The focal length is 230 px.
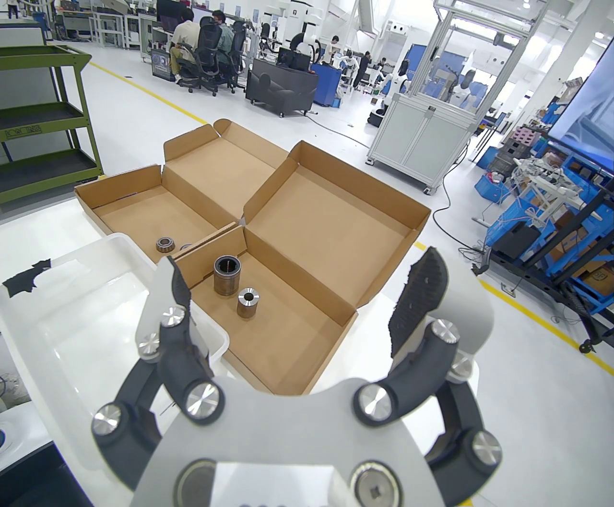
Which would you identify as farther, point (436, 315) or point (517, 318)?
point (517, 318)

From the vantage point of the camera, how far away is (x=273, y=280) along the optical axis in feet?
1.697

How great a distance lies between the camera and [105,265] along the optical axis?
16.08 inches

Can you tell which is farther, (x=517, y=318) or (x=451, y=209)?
(x=451, y=209)

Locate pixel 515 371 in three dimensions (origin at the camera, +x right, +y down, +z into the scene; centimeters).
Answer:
(121.2, 71.1, 118.8)

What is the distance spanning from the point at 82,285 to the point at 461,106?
3221 millimetres

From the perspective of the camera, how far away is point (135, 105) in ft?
7.460

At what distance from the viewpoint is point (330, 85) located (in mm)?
3927

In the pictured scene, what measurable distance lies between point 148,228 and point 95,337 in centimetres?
26.1

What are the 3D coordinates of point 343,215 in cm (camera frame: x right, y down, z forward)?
(9.1, -6.3, 49.6)

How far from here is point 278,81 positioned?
9.592 feet

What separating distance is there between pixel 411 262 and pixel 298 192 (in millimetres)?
1412

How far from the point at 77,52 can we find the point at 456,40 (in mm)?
3181

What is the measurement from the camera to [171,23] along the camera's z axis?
9.250 ft

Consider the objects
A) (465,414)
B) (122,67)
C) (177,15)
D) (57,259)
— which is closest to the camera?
(465,414)

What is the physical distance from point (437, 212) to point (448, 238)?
1.441 feet

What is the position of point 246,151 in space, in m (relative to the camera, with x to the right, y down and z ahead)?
(-0.165, -0.282, 0.687)

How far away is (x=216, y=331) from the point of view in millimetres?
330

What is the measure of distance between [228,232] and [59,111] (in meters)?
1.454

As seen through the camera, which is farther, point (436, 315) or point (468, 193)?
point (468, 193)

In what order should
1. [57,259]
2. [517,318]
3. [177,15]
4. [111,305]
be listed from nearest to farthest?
1. [57,259]
2. [111,305]
3. [517,318]
4. [177,15]

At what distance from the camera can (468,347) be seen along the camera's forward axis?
0.077 meters

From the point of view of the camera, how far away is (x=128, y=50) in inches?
151.18
